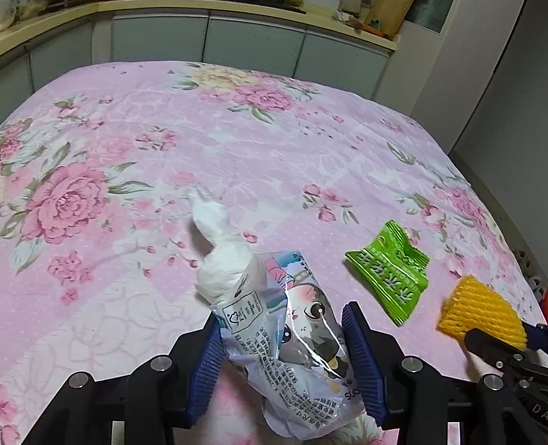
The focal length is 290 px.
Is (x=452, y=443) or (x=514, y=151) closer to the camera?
(x=452, y=443)

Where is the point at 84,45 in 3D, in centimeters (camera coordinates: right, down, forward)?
(-66.7, -63.4, 70.1)

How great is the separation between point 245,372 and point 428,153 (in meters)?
0.408

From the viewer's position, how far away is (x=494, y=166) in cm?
178.0

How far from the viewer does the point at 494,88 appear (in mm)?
1645

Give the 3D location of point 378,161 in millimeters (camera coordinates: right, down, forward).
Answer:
(116, -70, 304)

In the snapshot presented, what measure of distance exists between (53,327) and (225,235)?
11.7cm

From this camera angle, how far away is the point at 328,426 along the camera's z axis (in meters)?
0.079

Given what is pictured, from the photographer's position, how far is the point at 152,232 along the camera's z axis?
0.179 m

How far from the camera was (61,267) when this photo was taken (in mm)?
144

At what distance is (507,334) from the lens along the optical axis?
0.474ft

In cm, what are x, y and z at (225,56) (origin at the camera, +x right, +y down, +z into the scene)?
(-18.4, -62.2, 93.7)

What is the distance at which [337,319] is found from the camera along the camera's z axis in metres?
0.165

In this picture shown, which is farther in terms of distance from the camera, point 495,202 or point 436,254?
point 495,202

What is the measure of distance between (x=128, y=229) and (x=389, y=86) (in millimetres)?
1185

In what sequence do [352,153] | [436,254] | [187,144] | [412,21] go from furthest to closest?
[412,21], [352,153], [187,144], [436,254]

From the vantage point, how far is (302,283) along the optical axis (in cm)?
10.9

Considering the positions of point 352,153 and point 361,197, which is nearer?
point 361,197

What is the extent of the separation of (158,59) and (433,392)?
45.70 inches

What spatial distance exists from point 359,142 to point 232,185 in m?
0.180

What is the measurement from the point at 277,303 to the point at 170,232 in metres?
0.111

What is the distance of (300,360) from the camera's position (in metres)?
0.087

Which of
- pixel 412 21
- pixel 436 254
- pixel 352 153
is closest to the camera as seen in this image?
pixel 436 254
